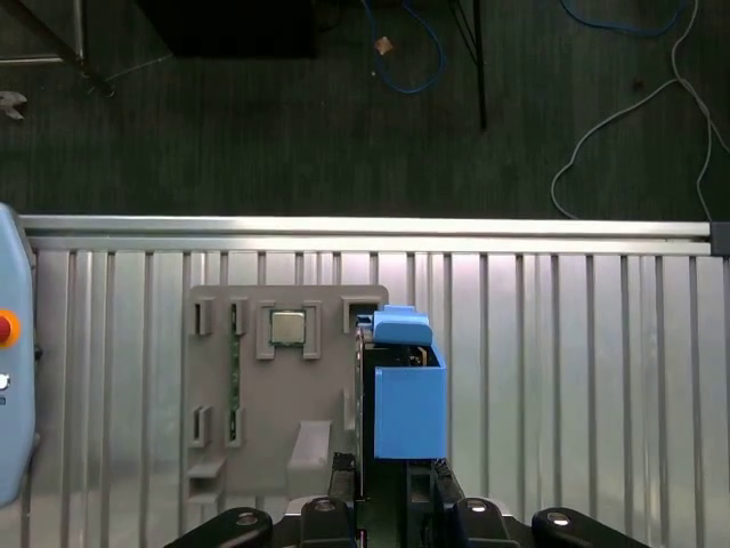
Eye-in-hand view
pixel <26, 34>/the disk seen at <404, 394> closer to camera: the disk seen at <404, 394>
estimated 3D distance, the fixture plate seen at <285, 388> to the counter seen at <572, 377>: 30.8 cm
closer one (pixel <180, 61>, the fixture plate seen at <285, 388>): the fixture plate seen at <285, 388>
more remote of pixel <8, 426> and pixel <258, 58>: pixel <258, 58>
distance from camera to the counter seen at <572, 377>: 48.8 cm
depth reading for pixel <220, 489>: 44.2 cm
